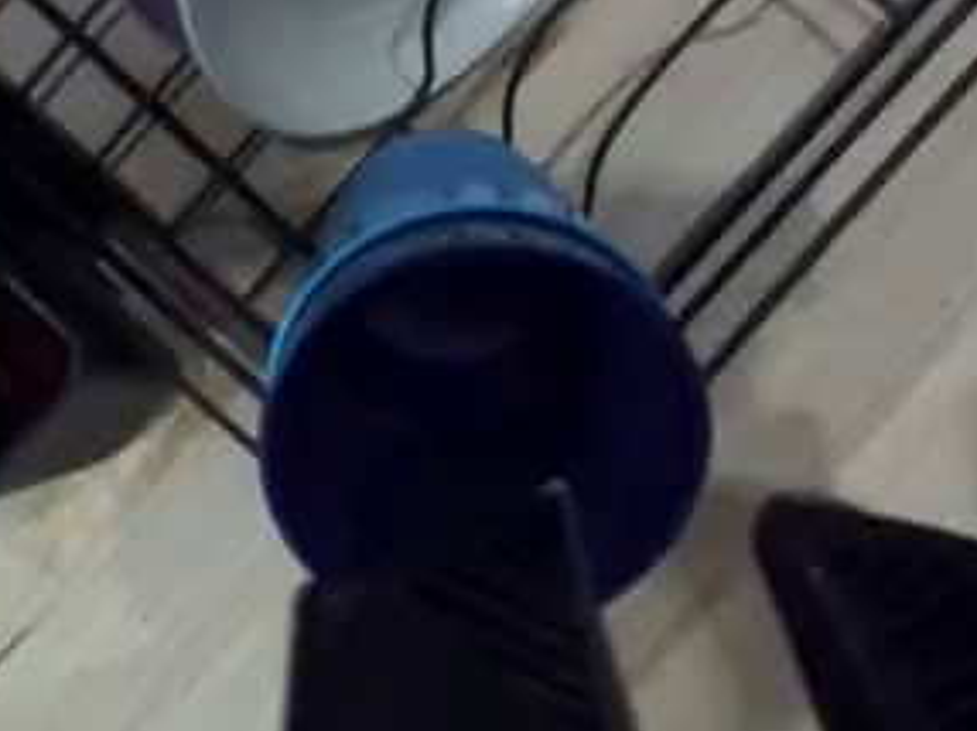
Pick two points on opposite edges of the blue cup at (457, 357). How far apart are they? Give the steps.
Real size ≈ 7.5 cm
Edges: (274, 340), (706, 382)
Size in pixels = √((706 − 274)² + (382 − 340)²) = 434 px
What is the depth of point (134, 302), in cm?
34.0
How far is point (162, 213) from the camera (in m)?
0.341
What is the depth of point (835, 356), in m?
0.340
